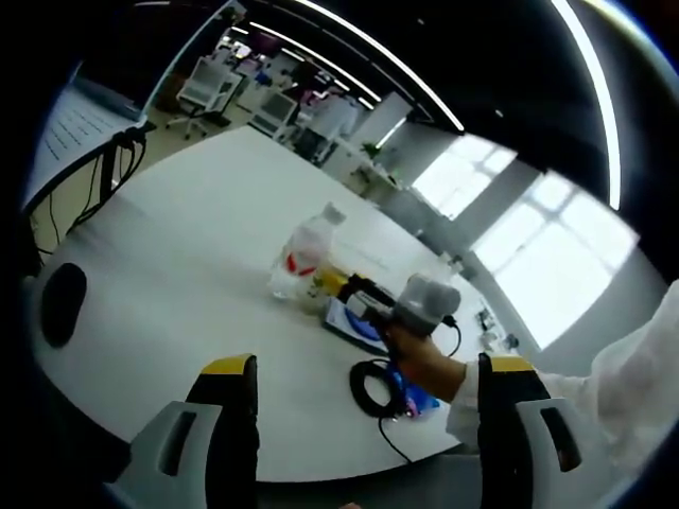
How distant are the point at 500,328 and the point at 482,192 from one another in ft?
8.002

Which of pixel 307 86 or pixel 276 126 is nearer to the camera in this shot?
pixel 276 126

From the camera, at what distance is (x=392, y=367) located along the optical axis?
39.7 cm

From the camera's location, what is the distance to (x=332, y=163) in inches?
118.07

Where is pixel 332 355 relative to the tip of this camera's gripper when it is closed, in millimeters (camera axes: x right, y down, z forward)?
(-43, 100, 214)

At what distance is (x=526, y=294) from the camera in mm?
2098

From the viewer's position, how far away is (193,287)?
9.51 inches

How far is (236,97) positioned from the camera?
3336 mm

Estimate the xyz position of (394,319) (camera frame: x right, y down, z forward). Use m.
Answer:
(0.044, 0.076, 0.290)

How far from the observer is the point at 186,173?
35.7cm

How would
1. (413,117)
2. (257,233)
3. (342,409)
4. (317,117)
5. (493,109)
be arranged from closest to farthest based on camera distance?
(342,409) < (257,233) < (317,117) < (493,109) < (413,117)

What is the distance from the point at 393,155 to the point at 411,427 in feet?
20.375

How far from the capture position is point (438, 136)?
14.929 feet

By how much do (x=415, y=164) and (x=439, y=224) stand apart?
287.1 cm

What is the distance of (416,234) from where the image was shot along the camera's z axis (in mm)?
2469

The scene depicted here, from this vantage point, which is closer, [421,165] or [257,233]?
[257,233]

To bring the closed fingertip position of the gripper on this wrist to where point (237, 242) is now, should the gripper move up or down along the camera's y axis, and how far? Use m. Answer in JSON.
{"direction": "up", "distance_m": 0.086}

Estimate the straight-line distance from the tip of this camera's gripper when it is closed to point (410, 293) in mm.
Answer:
172

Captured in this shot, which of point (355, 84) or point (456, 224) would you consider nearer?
point (456, 224)

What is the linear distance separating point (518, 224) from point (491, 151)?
169.8cm

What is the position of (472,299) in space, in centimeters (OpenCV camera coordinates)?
(77.6, 26.0, 142.1)

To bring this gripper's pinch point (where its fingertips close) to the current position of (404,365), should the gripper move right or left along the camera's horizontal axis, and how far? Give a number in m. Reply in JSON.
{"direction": "right", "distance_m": 0.061}

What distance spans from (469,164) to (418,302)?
4.232 metres

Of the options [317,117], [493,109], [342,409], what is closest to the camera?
[342,409]

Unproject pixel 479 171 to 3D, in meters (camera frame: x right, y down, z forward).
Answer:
(2.061, -1.592, 3.325)

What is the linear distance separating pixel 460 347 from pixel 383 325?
0.585 metres

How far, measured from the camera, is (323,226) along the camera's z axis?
29.1 cm
